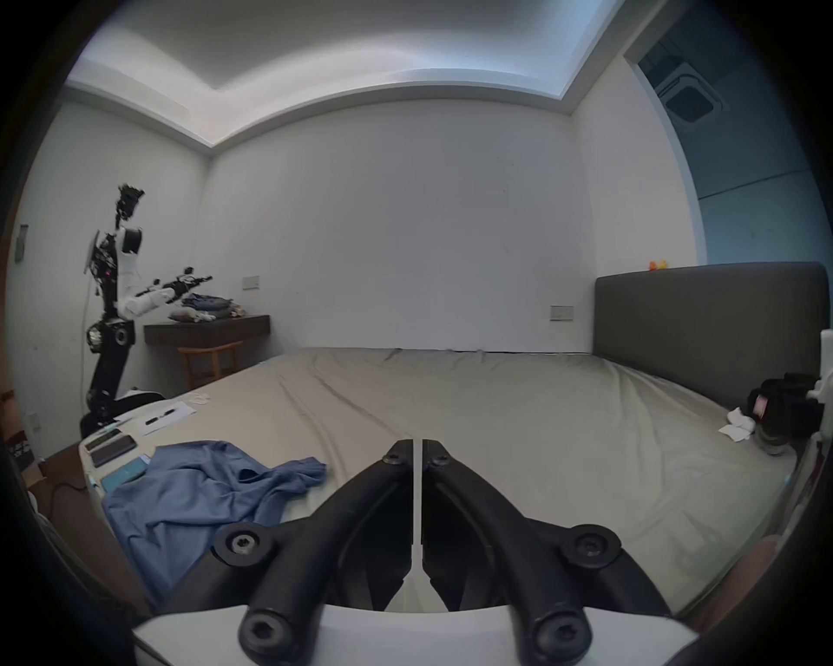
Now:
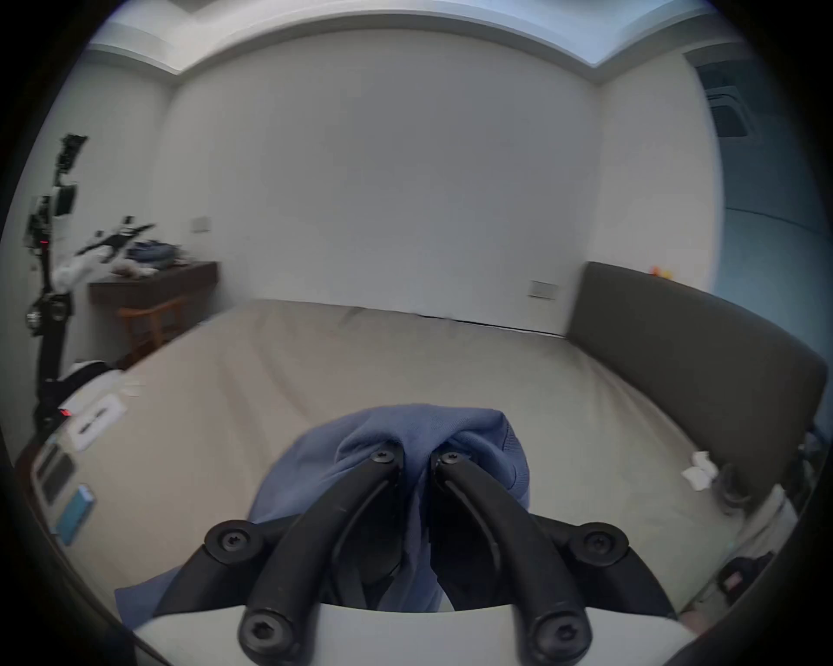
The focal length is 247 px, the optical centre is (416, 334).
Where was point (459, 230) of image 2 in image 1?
[478, 270]
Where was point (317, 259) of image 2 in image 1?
[359, 308]
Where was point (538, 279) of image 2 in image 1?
[555, 303]
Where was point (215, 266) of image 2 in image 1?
[267, 318]
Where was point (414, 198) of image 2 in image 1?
[436, 249]
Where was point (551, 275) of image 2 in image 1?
[567, 297]
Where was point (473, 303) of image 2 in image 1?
[500, 334]
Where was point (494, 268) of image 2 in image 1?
[514, 299]
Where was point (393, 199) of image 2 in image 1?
[419, 252]
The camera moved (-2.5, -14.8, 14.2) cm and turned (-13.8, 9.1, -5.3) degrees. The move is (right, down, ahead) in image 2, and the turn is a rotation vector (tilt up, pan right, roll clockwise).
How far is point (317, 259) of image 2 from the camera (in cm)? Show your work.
Match in image 1: (359, 308)
Lens distortion: too large to triangulate
Estimated depth ≈ 123.4 cm
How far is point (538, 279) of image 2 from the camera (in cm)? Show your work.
Match in image 1: (555, 303)
Lens distortion: too large to triangulate
Estimated depth ≈ 132.6 cm
